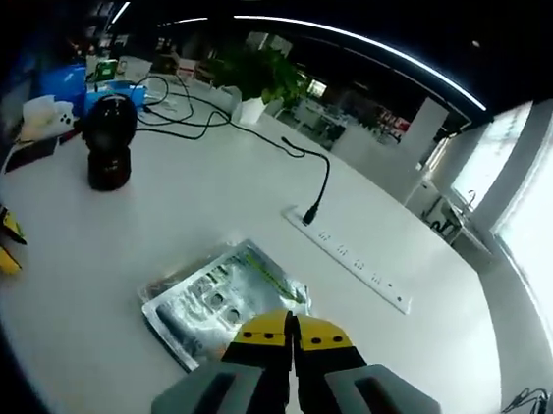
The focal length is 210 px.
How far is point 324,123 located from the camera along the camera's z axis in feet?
12.704

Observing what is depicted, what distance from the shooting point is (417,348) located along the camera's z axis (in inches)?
8.43

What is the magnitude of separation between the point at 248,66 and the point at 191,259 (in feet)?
2.071

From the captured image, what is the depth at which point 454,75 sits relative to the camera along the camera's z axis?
6.134 ft

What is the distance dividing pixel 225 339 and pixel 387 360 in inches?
8.40

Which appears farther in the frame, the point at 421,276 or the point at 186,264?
the point at 421,276

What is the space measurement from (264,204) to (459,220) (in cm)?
154.1

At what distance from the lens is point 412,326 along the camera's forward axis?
0.253m

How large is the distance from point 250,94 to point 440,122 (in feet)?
15.799

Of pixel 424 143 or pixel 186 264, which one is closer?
pixel 186 264

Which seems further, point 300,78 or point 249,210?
point 300,78

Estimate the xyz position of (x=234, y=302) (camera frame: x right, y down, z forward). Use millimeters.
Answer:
(-44, 95, 190)

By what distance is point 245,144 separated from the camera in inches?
22.58

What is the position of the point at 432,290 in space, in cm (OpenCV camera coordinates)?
(35.5, 19.6, 35.1)

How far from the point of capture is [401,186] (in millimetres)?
815

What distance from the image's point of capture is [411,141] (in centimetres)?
386.6

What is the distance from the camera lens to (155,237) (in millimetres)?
230

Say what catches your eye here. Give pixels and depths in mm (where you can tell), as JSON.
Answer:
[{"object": "black scanner", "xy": [109, 138]}, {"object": "power strip", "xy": [353, 257], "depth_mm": 352}, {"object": "sheet goods", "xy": [220, 299], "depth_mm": 188}]
